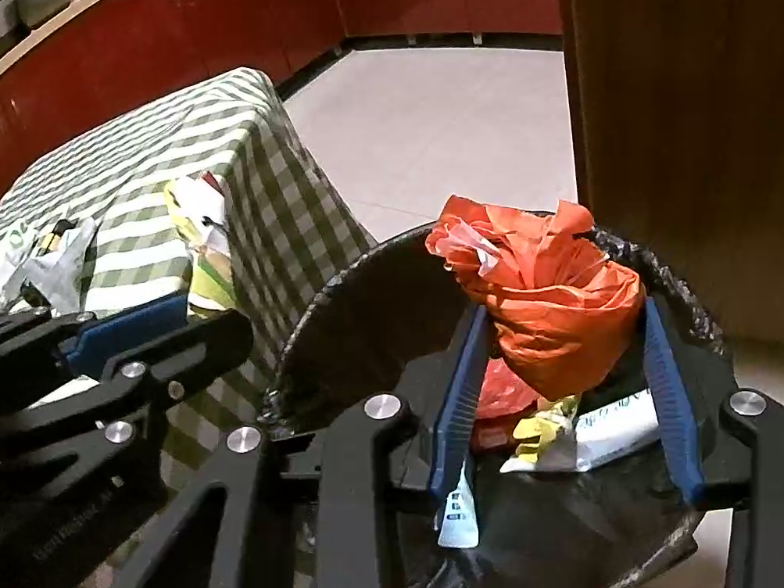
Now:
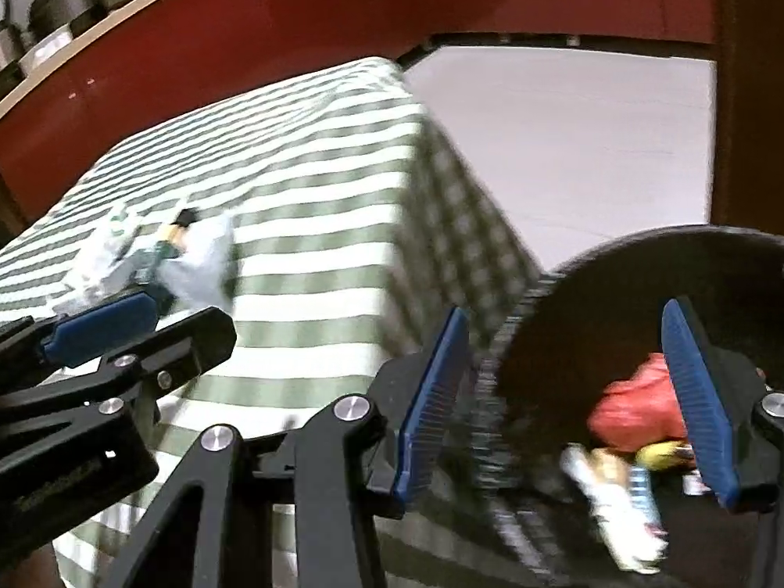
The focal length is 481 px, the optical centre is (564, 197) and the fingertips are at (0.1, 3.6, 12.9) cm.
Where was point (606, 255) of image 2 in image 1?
[404, 242]
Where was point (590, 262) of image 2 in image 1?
[386, 250]
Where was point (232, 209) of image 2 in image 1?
[98, 218]
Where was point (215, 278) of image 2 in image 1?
[67, 275]
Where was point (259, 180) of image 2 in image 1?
[121, 189]
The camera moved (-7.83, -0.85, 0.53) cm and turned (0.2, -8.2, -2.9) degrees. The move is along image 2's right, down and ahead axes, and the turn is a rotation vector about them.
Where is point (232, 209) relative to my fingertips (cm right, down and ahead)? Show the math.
Match in image 1: (98, 218)
Lens distortion: too large to triangulate
Depth ≈ 25.0 cm
Right of the camera ≈ -21.0 cm
Down from the camera ≈ 0.8 cm
Offset = (right, down, depth) - fingertips = (-21.0, 0.8, 25.0) - (0.1, 3.6, 12.9) = (-21.1, -2.8, 12.1) cm
Would closing now pinch that exact spot? no
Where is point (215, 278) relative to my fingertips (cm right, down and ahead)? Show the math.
Match in image 1: (67, 275)
Lens distortion: too large to triangulate
Depth ≈ 17.1 cm
Right of the camera ≈ -15.6 cm
Down from the camera ≈ 3.6 cm
Offset = (right, down, depth) - fingertips = (-15.6, 3.6, 17.1) - (0.1, 3.6, 12.9) = (-15.7, 0.0, 4.2) cm
Would closing now pinch that exact spot? no
